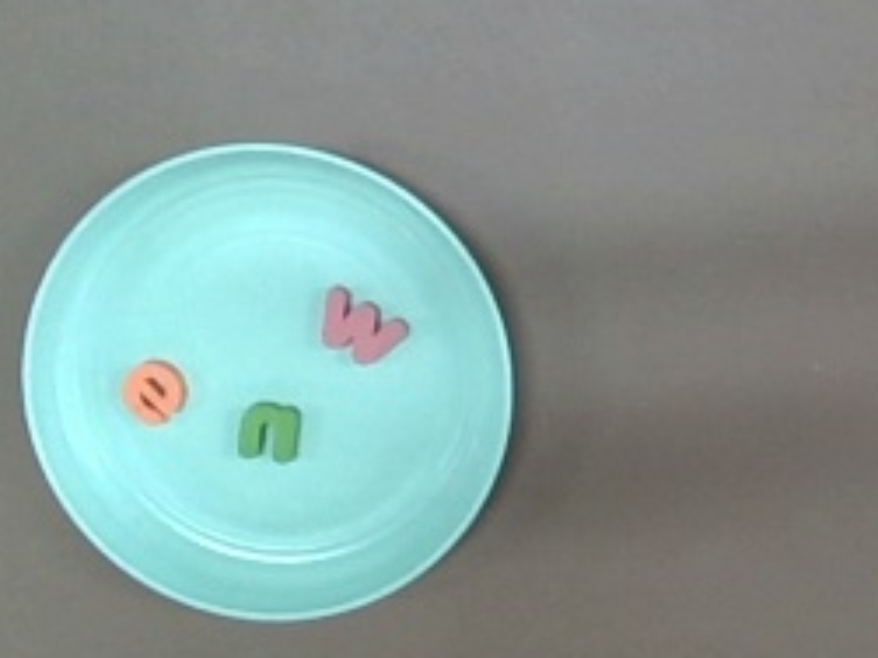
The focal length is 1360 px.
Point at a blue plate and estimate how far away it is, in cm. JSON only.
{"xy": [267, 365], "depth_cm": 57.0}
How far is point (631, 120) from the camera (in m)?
0.556
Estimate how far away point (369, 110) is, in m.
0.556
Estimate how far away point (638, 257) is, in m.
0.564
